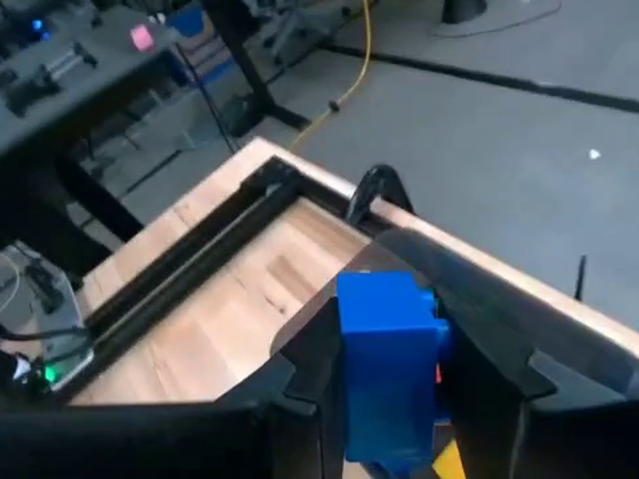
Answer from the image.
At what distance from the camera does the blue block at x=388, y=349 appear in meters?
0.08
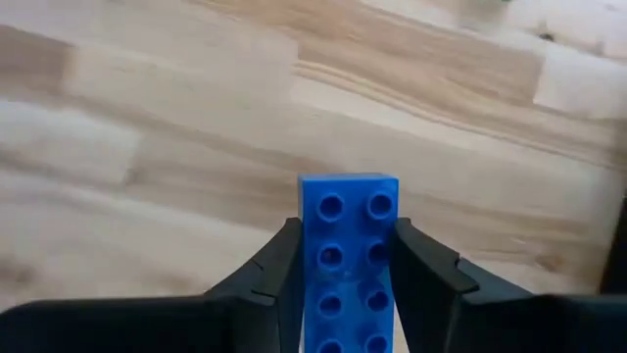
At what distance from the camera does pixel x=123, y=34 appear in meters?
0.20
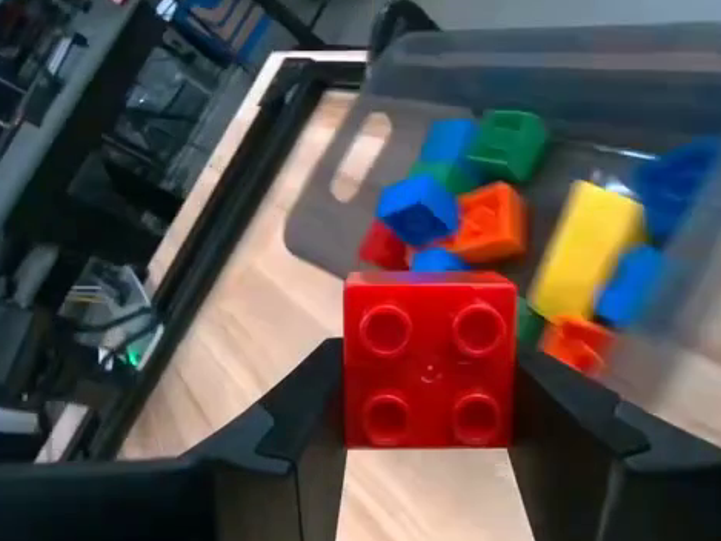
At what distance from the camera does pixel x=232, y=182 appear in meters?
0.55
